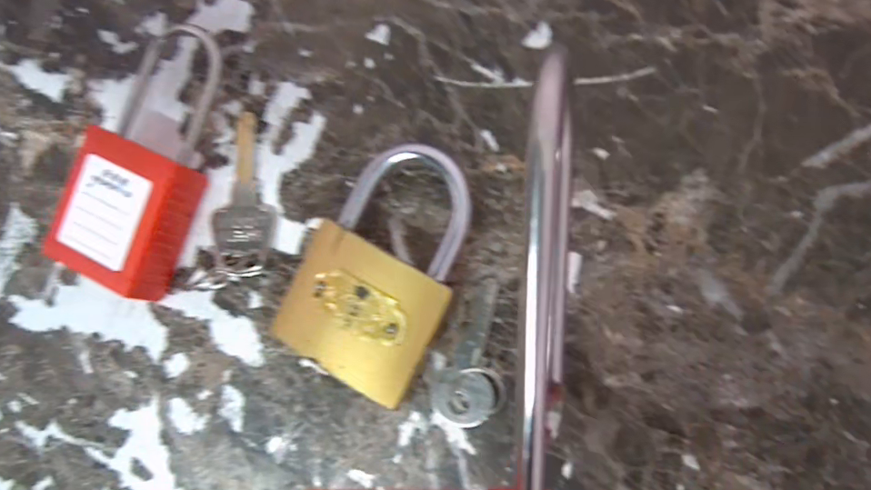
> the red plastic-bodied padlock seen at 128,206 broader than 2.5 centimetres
Yes
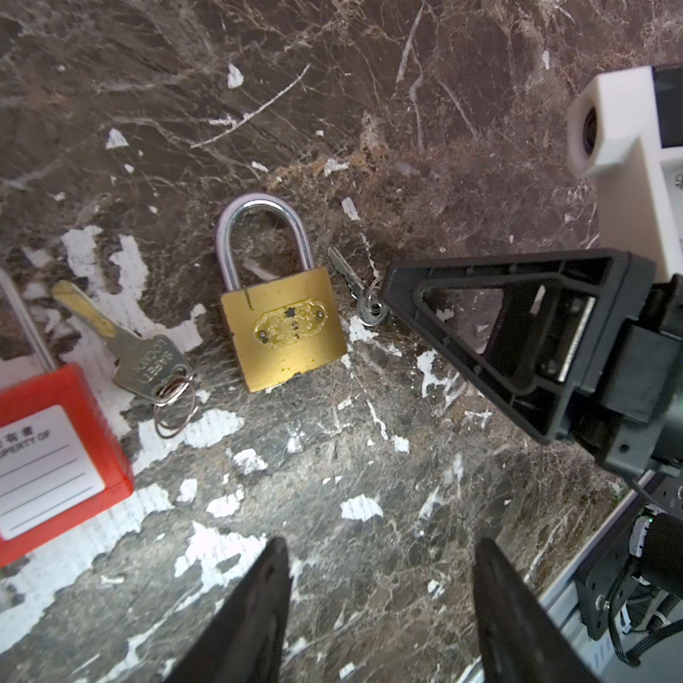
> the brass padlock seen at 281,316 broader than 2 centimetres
Yes
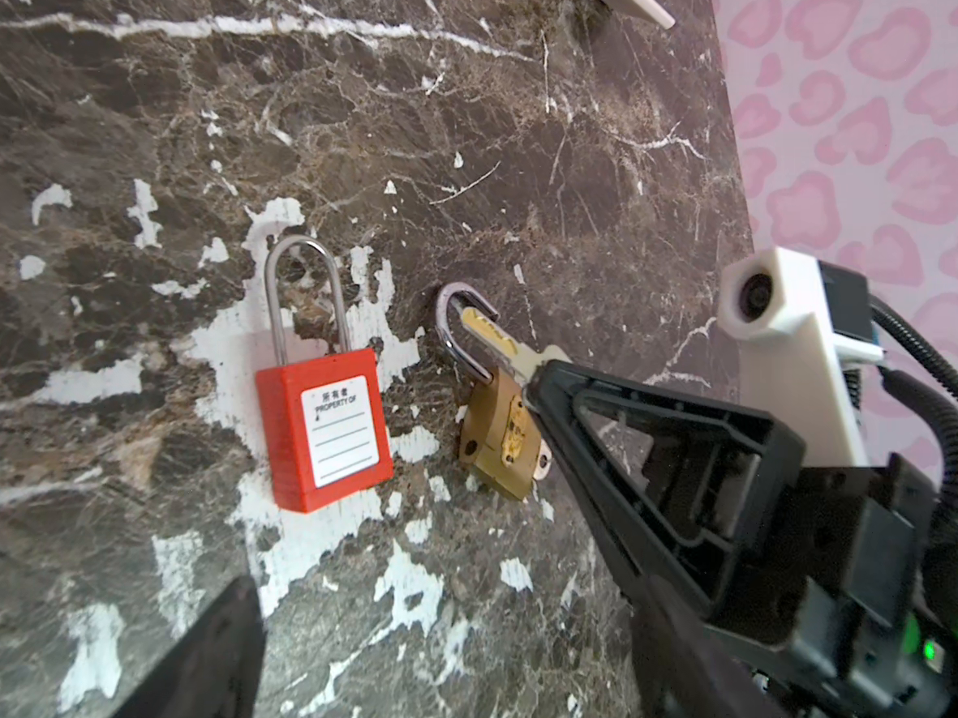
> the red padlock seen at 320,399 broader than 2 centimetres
Yes
